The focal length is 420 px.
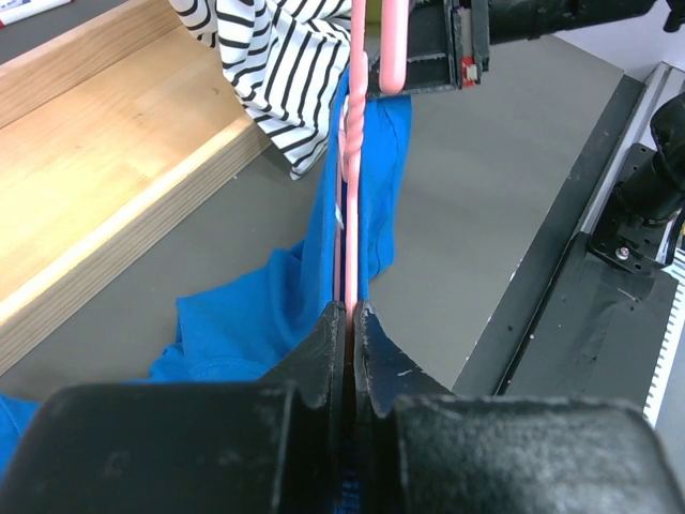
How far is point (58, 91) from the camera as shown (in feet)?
1.514

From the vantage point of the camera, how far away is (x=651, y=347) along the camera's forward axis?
1.332ft

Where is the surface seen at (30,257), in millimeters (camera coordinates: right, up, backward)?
(-289, 0, -376)

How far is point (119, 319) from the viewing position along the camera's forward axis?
0.364 metres

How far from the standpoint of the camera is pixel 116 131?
452mm

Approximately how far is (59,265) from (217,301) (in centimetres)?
12.5

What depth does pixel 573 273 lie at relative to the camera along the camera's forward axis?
44.0cm

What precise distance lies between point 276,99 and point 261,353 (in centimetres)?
25.5

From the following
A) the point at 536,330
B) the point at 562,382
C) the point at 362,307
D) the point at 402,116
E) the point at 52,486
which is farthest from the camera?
the point at 536,330

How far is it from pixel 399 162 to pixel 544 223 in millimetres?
235

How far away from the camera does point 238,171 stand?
0.450 metres

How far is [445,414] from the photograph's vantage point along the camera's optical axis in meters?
0.032

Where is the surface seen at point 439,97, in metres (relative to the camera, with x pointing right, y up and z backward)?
(0.120, 0.209, -0.546)

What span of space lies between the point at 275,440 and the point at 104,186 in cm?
46.2

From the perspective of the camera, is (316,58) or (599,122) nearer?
(316,58)

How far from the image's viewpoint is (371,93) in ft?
1.064

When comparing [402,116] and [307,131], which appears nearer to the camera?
[402,116]

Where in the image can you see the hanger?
(349,161)
